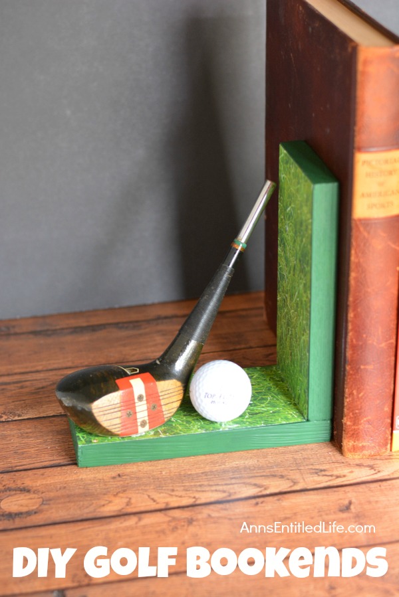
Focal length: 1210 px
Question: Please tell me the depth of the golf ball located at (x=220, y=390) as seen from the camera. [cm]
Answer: 82.5 centimeters

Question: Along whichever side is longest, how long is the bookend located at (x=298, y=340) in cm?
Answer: 21.2 centimeters

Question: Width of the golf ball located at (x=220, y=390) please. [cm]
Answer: 4.3 centimeters

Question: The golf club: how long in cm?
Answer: 21.2 centimeters

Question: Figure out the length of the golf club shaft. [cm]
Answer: 14.3 centimeters

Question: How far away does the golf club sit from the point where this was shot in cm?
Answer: 84.0 centimeters

